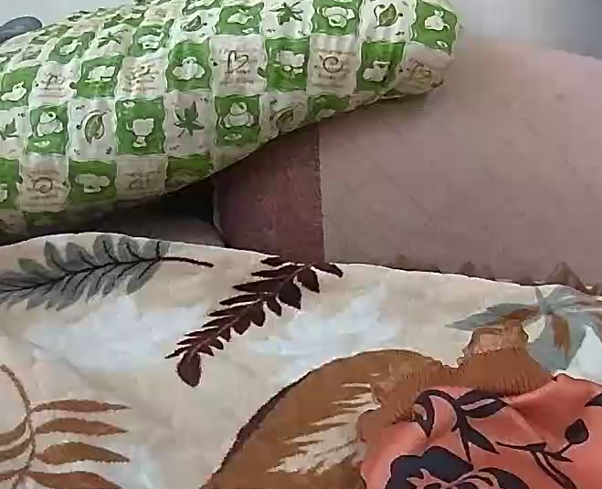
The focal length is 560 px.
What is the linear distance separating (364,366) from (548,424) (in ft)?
0.442

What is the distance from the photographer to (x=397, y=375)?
1.055ft

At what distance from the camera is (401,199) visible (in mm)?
490

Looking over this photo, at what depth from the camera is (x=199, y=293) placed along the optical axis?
0.389 metres

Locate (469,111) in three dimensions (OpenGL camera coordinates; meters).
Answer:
(0.150, 0.127, -0.488)

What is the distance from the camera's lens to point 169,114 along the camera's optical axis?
0.409 m

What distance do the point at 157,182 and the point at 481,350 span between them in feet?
0.964

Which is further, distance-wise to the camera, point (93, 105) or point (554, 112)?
point (554, 112)

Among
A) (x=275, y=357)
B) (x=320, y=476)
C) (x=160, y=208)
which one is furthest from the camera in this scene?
(x=160, y=208)

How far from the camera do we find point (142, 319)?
37.5 centimetres

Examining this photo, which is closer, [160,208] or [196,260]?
[196,260]

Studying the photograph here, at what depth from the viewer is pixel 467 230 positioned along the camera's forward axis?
48.6cm

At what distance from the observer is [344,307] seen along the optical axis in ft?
1.280

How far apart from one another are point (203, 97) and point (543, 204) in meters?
0.306

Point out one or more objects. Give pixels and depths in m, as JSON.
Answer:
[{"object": "leaf-patterned blanket", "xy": [94, 485], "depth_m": 0.233}, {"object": "green checked pillow", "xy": [168, 92], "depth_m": 0.407}, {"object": "pink bolster", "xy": [507, 157], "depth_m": 0.483}]

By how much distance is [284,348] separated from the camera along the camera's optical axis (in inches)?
13.79

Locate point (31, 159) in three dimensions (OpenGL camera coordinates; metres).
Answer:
(-0.201, 0.076, -0.393)

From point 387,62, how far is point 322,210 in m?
0.147
